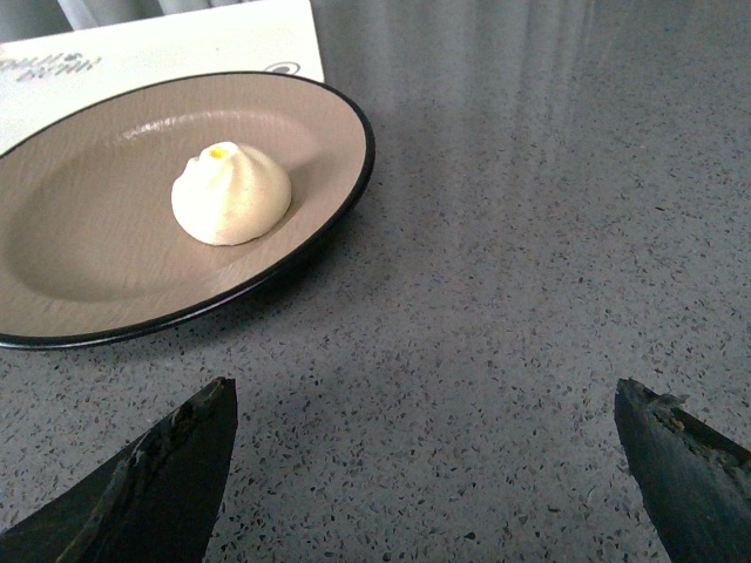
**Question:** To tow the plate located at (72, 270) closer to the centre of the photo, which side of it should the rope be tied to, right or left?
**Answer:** Right

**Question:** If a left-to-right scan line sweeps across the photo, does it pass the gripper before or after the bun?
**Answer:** After

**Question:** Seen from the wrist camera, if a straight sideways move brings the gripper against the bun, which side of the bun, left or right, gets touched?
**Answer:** Right

